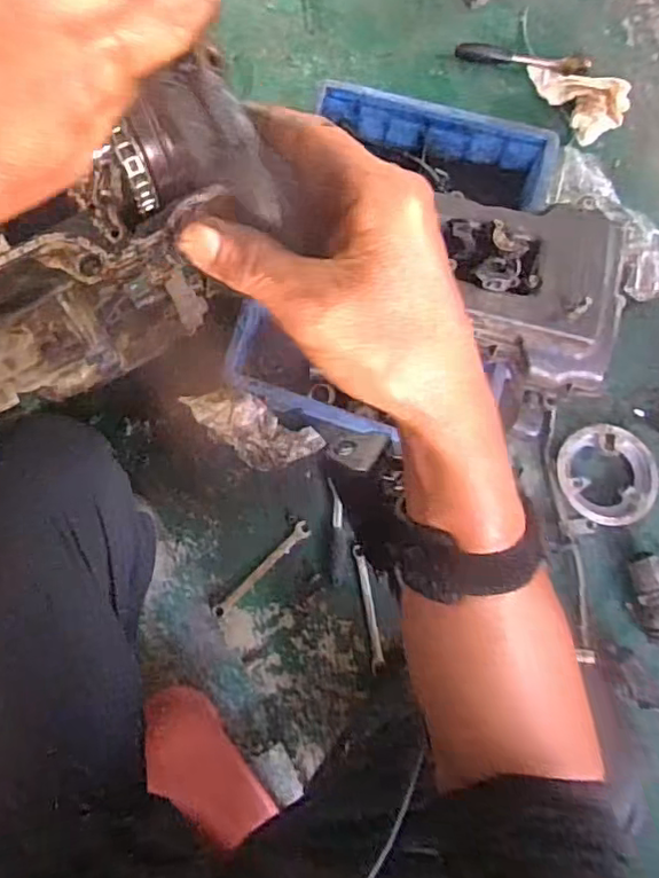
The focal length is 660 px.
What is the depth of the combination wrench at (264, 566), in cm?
82.3
